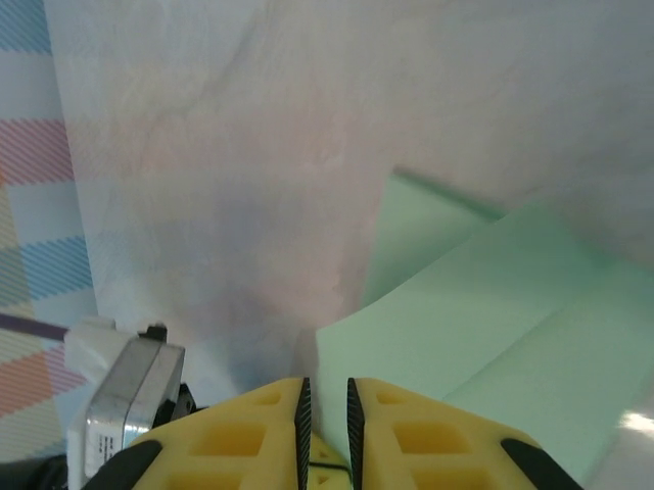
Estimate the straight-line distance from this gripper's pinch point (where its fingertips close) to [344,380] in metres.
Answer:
0.105

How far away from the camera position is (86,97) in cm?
43.2

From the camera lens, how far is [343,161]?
164mm

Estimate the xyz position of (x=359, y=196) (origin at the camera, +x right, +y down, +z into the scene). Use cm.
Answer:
(1.5, -2.0, 16.2)

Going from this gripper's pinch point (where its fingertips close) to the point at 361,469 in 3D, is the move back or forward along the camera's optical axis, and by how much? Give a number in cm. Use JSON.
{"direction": "back", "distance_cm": 1.7}

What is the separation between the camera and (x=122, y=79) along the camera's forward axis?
0.337m

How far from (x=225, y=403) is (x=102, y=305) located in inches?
23.10

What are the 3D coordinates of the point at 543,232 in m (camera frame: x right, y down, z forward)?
(0.062, -0.004, 0.112)

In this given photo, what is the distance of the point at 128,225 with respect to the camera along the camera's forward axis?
1.337ft

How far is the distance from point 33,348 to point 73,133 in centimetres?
34.1

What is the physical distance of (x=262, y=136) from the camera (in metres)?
0.203

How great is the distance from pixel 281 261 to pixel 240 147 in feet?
0.221

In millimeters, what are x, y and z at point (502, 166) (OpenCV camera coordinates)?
(53, -23, 117)

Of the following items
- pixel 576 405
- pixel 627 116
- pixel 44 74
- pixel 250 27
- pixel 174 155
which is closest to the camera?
pixel 627 116

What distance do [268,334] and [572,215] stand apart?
17.6 centimetres

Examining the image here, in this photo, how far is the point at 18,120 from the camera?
0.534 metres

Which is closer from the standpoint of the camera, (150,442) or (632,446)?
(150,442)

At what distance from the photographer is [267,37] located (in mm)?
185

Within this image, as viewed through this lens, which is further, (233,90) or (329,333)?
(233,90)

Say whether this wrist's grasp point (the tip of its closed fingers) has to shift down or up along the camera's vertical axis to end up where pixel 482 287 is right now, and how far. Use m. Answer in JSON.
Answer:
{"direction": "up", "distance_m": 0.022}

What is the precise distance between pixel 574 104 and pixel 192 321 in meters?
0.297

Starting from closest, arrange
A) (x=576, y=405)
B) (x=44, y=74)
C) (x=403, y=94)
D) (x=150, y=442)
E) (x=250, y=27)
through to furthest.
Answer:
1. (x=150, y=442)
2. (x=576, y=405)
3. (x=403, y=94)
4. (x=250, y=27)
5. (x=44, y=74)

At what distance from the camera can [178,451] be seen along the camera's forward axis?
59 millimetres

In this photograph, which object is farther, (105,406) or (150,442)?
(105,406)

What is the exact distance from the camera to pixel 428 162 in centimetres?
13.5

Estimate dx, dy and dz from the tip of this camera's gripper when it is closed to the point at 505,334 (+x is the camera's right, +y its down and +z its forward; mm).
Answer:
(57, -7, 34)

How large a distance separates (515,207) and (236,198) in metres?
0.159
